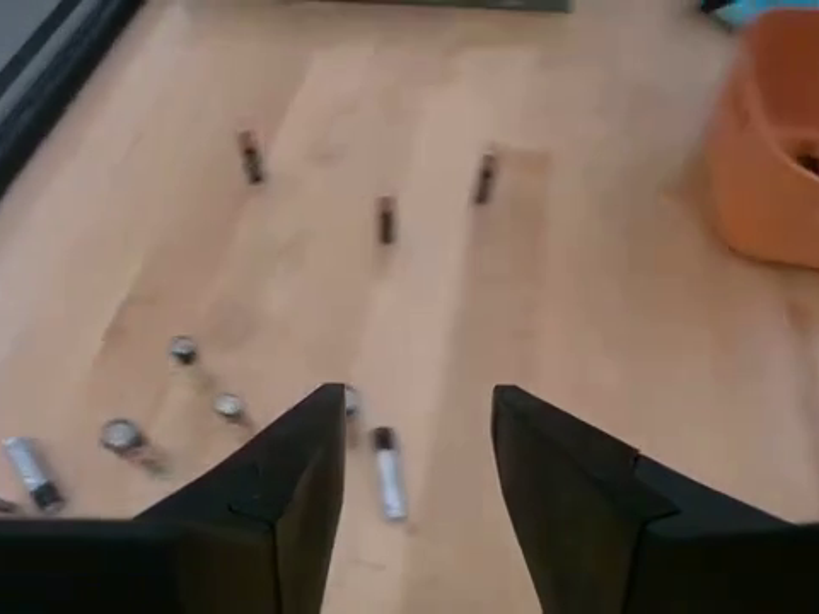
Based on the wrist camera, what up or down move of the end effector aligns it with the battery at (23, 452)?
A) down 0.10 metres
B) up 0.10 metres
A) down 0.10 metres
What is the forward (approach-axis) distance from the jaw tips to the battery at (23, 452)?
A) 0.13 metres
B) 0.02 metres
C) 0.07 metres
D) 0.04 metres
A) 0.13 metres
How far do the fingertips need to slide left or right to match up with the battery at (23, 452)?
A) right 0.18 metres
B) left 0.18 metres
B) left 0.18 metres
